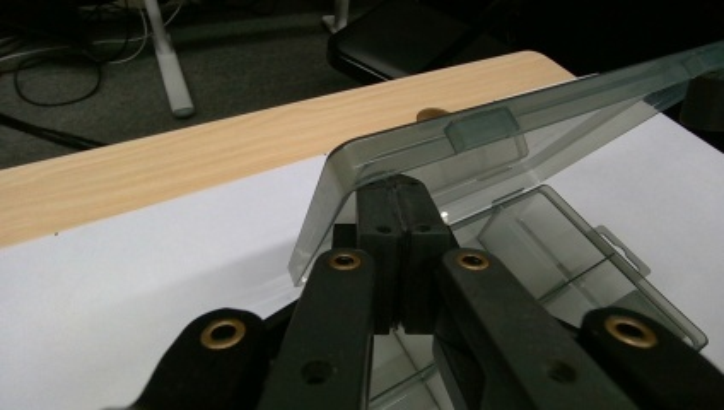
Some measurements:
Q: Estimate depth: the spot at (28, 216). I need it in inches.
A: 11
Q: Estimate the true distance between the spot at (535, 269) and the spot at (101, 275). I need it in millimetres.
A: 276
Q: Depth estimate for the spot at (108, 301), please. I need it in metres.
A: 0.22
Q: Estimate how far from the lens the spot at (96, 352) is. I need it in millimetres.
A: 204
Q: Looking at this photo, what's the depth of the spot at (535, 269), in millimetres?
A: 240
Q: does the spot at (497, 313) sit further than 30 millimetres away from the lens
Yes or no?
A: yes
